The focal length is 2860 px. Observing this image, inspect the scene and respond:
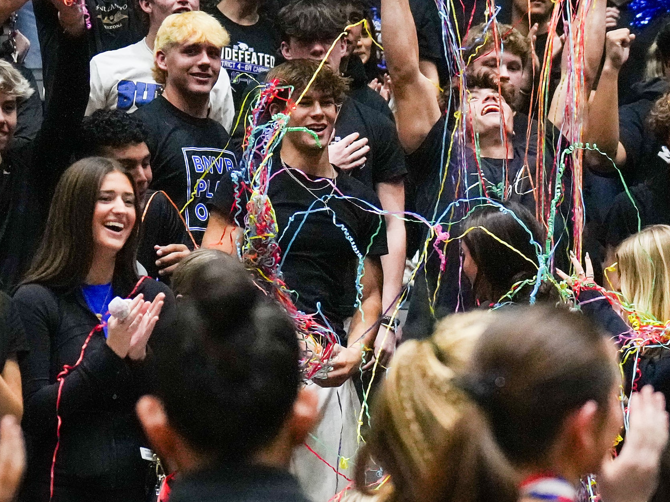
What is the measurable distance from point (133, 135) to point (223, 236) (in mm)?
543

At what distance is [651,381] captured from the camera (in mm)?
7789

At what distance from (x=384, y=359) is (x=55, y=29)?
7.62ft

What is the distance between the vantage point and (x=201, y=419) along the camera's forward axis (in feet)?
13.4

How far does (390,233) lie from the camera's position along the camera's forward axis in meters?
9.18

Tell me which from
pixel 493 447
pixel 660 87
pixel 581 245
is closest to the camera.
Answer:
pixel 493 447

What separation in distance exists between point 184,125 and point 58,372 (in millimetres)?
2417

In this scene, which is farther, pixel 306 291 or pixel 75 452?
pixel 306 291

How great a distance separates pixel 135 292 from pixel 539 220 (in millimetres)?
1156

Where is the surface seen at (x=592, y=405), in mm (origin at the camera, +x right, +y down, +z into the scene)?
(367, 221, 4076)

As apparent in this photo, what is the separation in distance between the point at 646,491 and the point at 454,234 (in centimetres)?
390

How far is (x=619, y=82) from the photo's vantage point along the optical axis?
12014 millimetres

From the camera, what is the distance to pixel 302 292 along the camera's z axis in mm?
8734

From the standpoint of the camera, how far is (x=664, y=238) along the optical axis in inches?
325

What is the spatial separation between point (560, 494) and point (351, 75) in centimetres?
676

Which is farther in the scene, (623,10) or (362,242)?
(623,10)

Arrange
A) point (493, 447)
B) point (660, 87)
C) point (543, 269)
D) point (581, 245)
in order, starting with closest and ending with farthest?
point (493, 447), point (543, 269), point (581, 245), point (660, 87)

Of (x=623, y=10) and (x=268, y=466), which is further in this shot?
(x=623, y=10)

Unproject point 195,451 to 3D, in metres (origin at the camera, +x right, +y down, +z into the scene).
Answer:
(-0.20, 0.29, 4.11)

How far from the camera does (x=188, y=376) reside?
13.5 ft

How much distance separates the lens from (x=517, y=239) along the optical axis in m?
7.21

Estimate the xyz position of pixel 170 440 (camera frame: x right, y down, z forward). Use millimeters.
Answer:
(-240, 276, 4174)

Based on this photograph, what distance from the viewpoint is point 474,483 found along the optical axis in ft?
13.0
